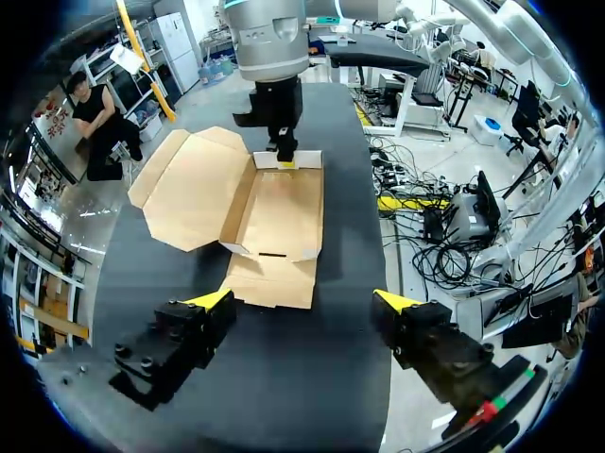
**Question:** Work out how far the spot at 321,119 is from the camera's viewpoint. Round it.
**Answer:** 47 centimetres

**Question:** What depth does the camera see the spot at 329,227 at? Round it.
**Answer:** 32 centimetres

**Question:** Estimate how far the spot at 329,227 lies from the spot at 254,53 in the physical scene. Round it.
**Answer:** 28 centimetres

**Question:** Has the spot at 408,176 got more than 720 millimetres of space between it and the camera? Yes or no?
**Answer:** yes

